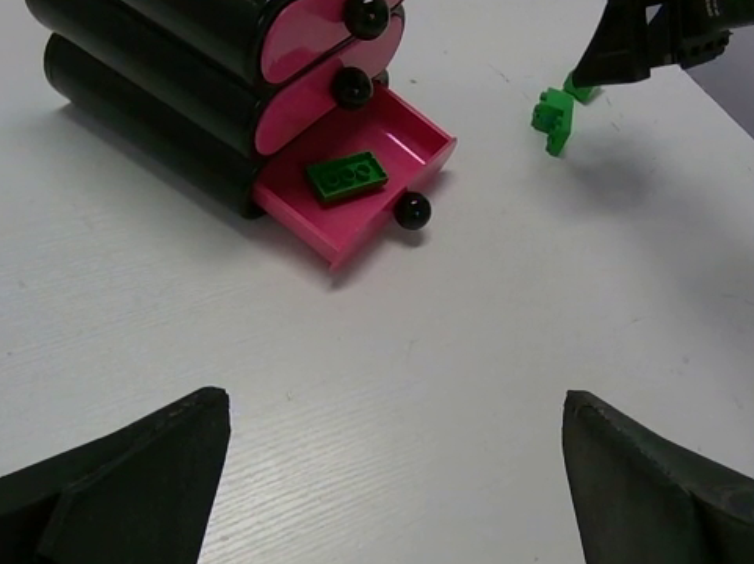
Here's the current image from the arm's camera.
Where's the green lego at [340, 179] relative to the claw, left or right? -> left
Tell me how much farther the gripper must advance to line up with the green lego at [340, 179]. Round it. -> 0.33 m
